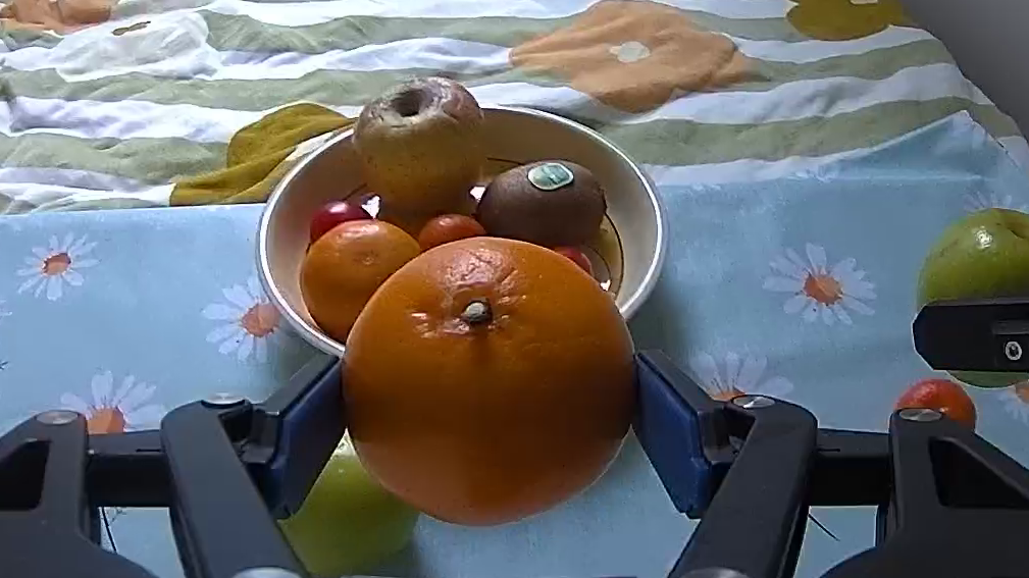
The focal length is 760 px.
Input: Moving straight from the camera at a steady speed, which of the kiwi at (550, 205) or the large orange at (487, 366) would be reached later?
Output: the kiwi
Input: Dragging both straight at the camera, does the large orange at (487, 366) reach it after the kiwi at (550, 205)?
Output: no
